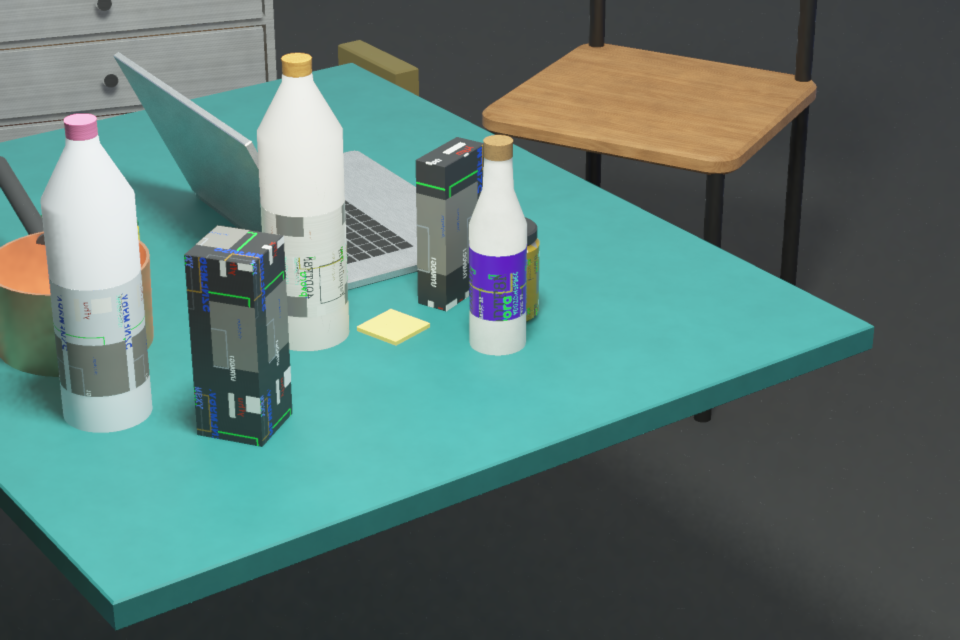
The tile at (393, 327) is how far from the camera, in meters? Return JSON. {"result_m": 2.17}
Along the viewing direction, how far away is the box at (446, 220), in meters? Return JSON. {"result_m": 2.16}
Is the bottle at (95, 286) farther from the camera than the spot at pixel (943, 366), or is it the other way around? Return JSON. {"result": "spot at pixel (943, 366)"}
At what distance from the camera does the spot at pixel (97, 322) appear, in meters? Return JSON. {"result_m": 1.92}
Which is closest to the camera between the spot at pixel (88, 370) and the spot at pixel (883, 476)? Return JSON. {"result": "spot at pixel (88, 370)"}
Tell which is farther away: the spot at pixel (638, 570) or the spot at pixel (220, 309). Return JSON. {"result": "spot at pixel (638, 570)"}
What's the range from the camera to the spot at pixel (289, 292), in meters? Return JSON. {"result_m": 2.10}
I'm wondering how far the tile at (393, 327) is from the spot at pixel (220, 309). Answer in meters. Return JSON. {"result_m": 0.31}
